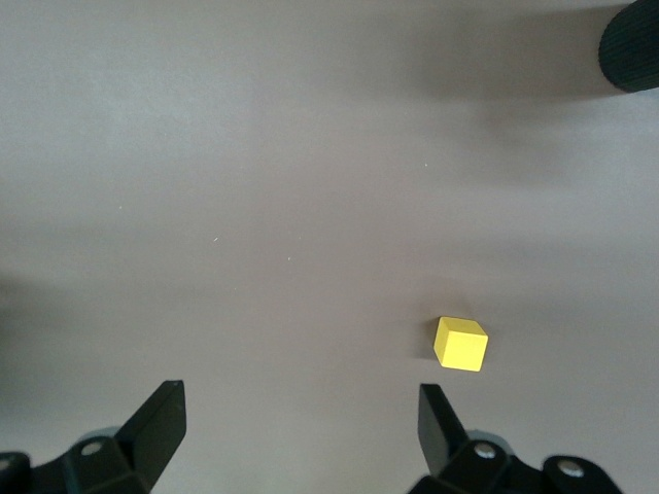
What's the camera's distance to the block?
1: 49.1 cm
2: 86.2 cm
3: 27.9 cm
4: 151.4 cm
1
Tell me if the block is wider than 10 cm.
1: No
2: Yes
1
